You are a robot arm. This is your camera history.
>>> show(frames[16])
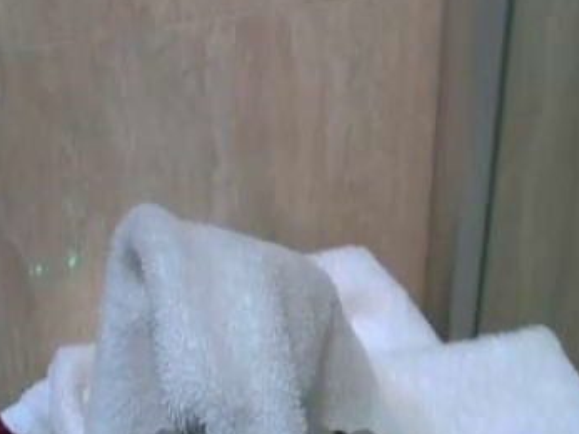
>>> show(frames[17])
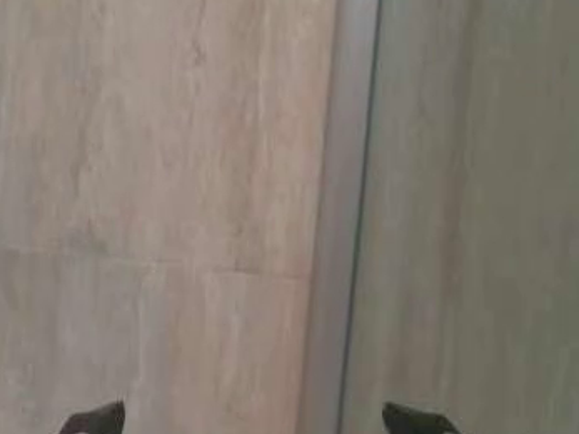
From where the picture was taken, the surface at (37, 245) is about 19.2 in away.
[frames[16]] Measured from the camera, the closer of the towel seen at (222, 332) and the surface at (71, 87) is the towel seen at (222, 332).
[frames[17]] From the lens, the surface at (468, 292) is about 25.9 in away.
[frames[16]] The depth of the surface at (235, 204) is 17.4 in.
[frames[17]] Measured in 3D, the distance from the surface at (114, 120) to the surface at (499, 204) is 17.6 in.
